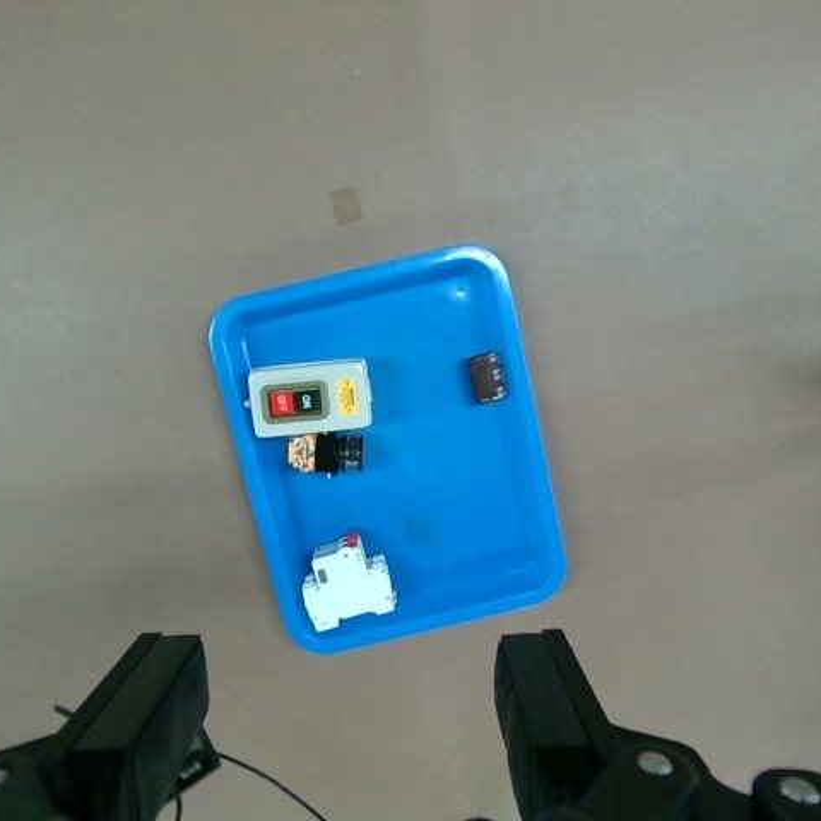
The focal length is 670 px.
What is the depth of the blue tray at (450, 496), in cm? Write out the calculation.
True span ≈ 32.8 cm
Edge pixels: (349, 273), (433, 629)
Span in pixels = √((433 − 349)² + (629 − 273)²) = 366 px
Distance = focal length × true span ÷ span in pixels = 670 × 32.8 ÷ 366 = 60.0 cm
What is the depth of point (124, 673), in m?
0.16
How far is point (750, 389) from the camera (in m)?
0.62
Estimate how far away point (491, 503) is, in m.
0.62
